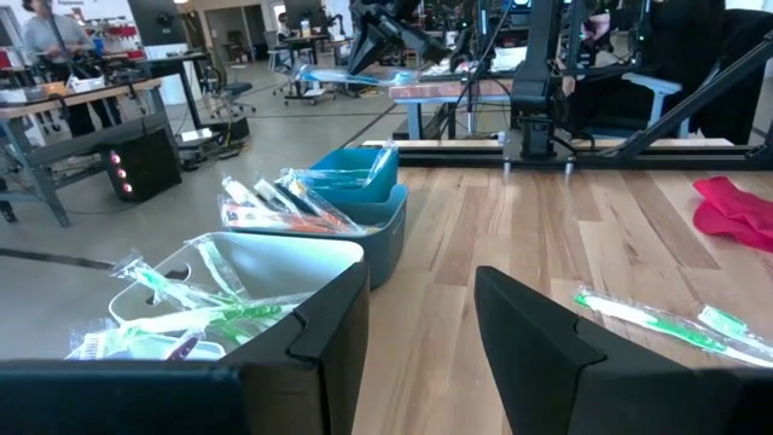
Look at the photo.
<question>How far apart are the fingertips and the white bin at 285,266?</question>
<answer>Roughly 0.330 metres</answer>
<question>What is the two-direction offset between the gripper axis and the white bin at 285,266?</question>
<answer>Left by 0.121 metres; down by 0.132 metres</answer>
